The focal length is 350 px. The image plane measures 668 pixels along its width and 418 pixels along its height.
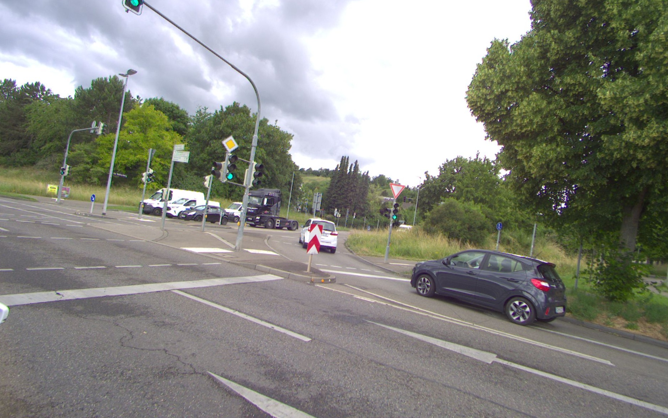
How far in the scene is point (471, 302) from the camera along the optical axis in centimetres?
840

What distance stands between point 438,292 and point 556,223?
5.96 metres

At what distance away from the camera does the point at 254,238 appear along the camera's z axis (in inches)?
752

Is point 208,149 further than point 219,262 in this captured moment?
Yes

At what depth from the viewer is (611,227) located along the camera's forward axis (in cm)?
1119

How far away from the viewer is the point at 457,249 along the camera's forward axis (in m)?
23.7

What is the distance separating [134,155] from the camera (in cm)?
4625

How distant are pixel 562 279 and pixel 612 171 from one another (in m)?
3.93

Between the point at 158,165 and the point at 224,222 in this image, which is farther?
the point at 158,165

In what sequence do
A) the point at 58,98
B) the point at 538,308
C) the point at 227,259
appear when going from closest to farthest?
the point at 538,308 → the point at 227,259 → the point at 58,98

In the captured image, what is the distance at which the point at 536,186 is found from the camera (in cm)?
1146

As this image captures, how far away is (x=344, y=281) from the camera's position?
9.36m

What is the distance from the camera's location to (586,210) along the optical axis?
11.8m

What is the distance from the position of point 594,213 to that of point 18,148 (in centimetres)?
7441

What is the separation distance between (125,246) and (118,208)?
84.3ft

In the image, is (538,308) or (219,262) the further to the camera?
(219,262)

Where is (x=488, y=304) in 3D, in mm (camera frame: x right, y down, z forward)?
(3583, 2125, 8016)

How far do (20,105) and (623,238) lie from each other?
7444 centimetres

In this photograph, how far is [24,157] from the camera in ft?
180

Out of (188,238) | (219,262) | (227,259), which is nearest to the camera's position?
(219,262)

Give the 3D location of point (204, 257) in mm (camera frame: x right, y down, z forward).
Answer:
(-3701, 1336, 9985)

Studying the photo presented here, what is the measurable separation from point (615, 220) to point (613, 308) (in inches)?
110

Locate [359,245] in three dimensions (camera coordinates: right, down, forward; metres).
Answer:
(1.81, 2.44, 24.37)
